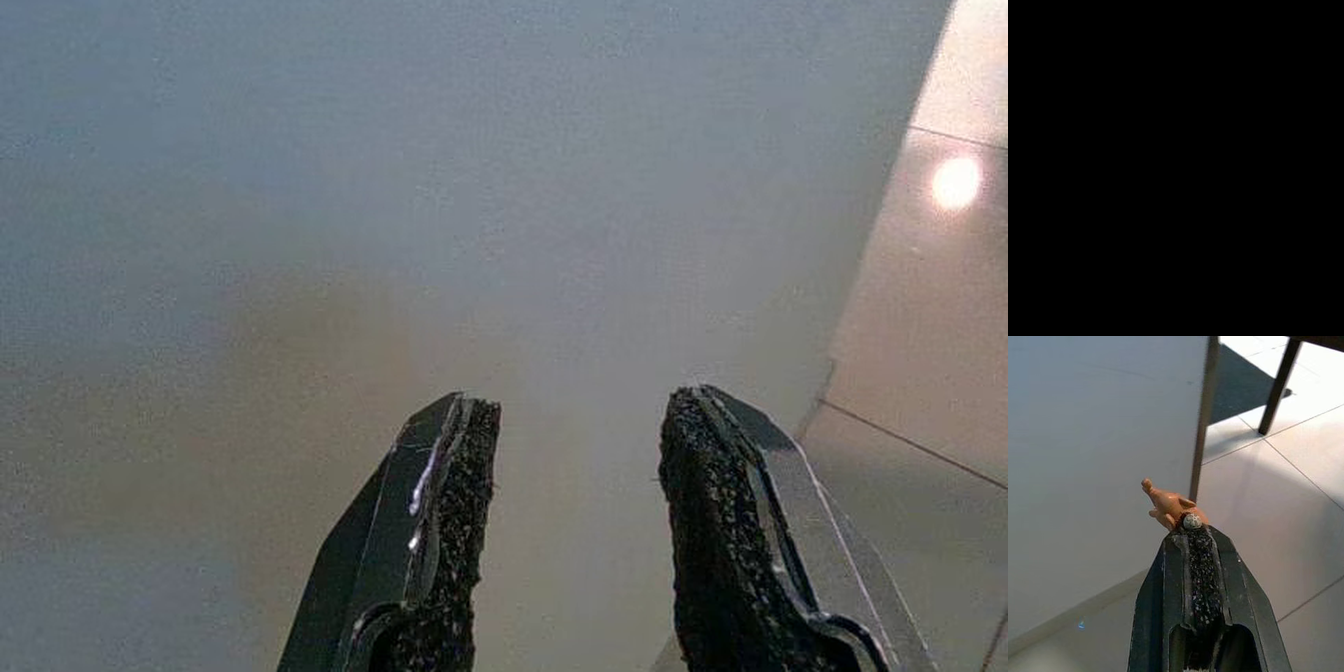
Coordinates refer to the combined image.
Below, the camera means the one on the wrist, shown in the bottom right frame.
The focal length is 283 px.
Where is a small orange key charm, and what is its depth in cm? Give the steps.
Position in the image: (1167, 504)
Edge pixels: (1162, 524), (1178, 494)
Size in the image = √((1178 - 1162)² + (524 - 494)²) = 34 px
Real size ≈ 1.4 cm
Depth = focal length · real size / size in the image = 283 · 1.4 / 34 = 11.7 cm
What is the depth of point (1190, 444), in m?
0.476
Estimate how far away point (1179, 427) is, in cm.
43.2
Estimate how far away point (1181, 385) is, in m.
0.377
